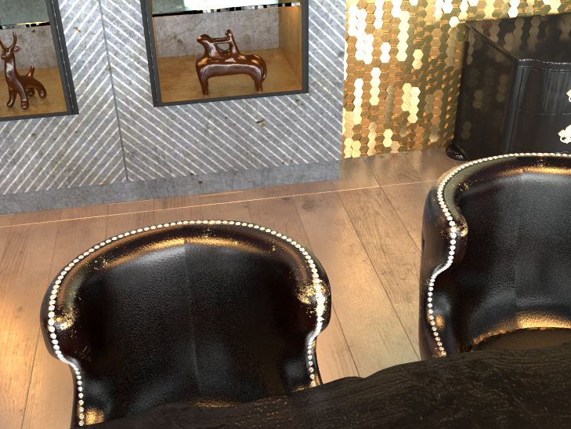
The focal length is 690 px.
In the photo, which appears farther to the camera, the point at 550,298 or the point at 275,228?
the point at 275,228

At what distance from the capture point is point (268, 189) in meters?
3.66

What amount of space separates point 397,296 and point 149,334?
171cm

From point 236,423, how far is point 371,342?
1.57 meters

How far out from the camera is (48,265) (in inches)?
122

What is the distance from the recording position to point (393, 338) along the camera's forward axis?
266cm

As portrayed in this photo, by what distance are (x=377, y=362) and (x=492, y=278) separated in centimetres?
106

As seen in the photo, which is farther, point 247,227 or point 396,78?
point 396,78

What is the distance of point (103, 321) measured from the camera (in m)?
1.25

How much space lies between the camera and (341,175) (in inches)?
149

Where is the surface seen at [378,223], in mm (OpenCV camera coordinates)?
(446, 45, 3351)

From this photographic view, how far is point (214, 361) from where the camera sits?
4.53 ft

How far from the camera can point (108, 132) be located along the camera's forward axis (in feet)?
10.9

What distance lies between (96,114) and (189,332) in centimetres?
216

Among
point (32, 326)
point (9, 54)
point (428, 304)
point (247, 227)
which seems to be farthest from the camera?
point (9, 54)

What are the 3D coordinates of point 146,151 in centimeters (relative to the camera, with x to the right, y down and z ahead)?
(-69, -31, 342)

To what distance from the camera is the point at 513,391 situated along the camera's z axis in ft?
3.88

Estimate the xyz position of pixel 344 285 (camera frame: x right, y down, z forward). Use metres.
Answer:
(0.25, 0.30, 2.94)

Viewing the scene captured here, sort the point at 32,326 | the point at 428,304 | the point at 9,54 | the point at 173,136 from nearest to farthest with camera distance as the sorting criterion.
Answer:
the point at 428,304 < the point at 32,326 < the point at 9,54 < the point at 173,136

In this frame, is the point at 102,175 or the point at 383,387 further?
the point at 102,175

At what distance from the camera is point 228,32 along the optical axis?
3225mm

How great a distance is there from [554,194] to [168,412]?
3.06 feet

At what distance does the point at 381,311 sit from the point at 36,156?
1.81 m
